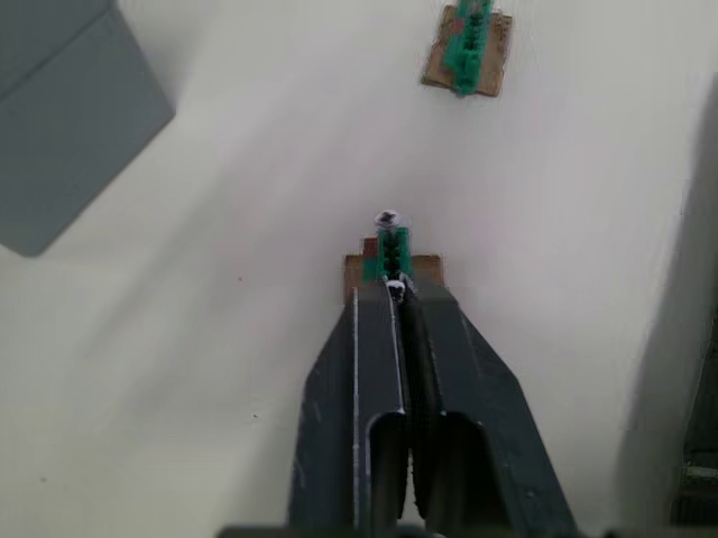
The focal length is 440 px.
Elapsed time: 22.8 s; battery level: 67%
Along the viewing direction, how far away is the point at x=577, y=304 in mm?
115 millimeters
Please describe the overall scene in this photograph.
A dark gripper with two tapering jaws reaches over a pale surface towards a green part mounted on a brown rectangular base. A similar green part on a brown base lies near the top of the view. A flat grey object occupies the upper left corner, and a dark object is partly visible along the right edge.
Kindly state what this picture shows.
The picture shows the closed jaws of a dark gripper positioned at a small green item on a brown base, above a whitish surface.
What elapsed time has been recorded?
22.8 seconds
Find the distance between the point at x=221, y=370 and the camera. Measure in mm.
111 millimeters
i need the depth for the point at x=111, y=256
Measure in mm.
127 millimeters
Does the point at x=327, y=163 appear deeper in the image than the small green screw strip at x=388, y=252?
yes
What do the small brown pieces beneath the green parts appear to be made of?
They appear to be made of cardboard or thin wood.
